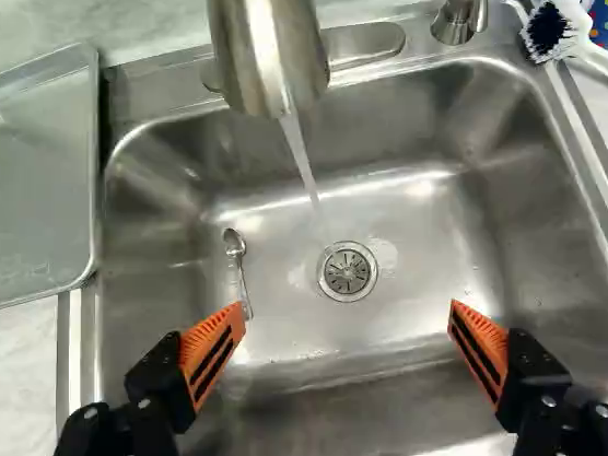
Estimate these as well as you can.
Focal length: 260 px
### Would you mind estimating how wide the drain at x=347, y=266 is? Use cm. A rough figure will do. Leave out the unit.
11

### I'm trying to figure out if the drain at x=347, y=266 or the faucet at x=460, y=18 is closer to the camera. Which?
faucet

